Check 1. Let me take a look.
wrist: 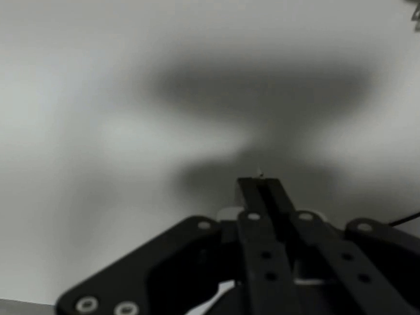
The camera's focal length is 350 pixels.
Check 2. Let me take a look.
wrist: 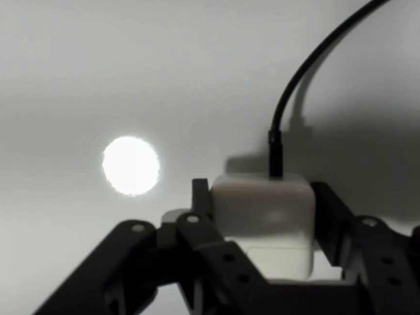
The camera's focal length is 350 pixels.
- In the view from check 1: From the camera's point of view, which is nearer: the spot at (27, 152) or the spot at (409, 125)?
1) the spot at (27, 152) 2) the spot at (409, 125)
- 1) the spot at (27, 152)
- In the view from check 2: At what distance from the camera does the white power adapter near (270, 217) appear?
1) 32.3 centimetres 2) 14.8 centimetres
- 2) 14.8 centimetres
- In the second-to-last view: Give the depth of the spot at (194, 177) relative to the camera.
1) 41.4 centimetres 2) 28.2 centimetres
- 2) 28.2 centimetres
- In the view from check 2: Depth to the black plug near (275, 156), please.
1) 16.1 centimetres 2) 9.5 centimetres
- 1) 16.1 centimetres
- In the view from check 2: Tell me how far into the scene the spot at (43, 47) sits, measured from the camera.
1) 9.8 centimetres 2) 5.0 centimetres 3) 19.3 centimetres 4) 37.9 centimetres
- 3) 19.3 centimetres
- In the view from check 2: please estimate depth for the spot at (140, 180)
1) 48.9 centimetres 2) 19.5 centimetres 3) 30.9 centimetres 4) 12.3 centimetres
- 2) 19.5 centimetres
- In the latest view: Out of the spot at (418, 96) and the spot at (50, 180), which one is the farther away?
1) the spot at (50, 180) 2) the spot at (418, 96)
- 1) the spot at (50, 180)
